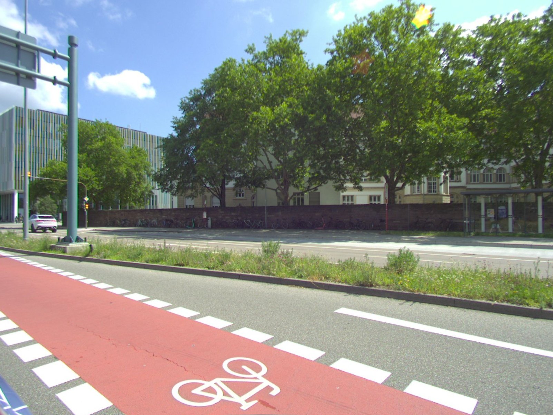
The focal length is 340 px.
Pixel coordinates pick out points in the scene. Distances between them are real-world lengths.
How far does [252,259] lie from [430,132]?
17692 millimetres

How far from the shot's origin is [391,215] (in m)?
29.6

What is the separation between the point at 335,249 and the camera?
16267mm

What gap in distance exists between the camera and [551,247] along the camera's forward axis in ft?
50.2

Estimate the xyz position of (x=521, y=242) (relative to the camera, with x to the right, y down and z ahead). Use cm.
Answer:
(1164, 160, 1680)

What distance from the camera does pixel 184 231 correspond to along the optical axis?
34951mm

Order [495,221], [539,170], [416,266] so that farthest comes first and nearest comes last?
1. [539,170]
2. [495,221]
3. [416,266]

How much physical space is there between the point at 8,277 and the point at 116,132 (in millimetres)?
50237

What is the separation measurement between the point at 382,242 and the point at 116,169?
4091 cm

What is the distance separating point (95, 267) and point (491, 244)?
16.9 meters

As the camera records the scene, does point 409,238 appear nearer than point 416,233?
Yes

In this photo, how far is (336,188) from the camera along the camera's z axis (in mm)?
38801

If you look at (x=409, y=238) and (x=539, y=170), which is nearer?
(x=409, y=238)

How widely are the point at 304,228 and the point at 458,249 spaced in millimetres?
17143

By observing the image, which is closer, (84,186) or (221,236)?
(221,236)

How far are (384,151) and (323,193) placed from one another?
1905cm

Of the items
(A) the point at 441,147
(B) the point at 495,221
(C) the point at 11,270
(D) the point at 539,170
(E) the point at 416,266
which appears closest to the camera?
(E) the point at 416,266

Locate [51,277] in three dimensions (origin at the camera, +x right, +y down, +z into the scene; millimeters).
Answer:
(-5114, 1543, 7667)

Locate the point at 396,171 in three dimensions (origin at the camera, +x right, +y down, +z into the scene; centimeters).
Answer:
(1051, -311, 3059)

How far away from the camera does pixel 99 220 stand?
4869cm

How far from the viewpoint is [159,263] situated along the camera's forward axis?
8.71 metres

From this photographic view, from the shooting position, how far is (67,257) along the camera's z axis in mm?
10667

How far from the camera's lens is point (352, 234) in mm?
24899
